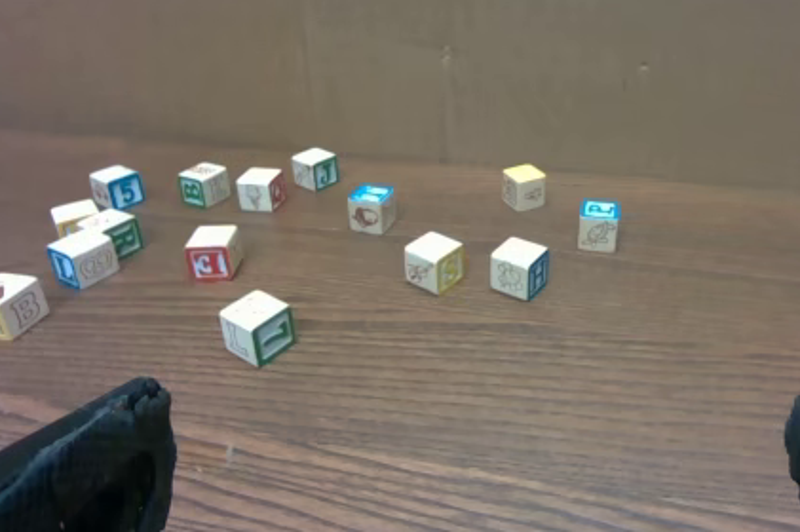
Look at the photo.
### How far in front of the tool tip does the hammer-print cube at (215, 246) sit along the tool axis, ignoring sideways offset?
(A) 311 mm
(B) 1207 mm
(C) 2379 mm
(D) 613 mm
A

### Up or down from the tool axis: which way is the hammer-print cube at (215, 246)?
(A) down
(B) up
A

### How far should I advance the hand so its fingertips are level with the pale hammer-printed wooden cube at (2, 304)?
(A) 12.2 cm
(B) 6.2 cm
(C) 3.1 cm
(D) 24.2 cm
D

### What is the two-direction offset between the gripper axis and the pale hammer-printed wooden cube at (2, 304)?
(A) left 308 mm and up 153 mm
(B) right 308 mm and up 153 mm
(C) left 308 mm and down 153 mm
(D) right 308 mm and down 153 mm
C

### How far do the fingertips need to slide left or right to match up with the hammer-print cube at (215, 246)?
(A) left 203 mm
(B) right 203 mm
A

